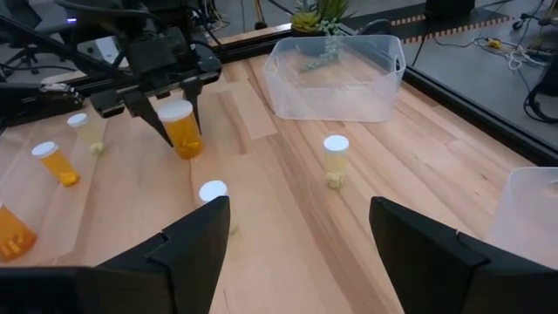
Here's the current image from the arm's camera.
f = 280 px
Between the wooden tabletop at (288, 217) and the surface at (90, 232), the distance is 9.0 inches.
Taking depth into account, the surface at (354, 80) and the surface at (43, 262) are 20.4 inches apart.
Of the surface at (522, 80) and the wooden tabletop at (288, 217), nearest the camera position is the wooden tabletop at (288, 217).
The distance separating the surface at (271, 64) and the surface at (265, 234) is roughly 10.8 inches.
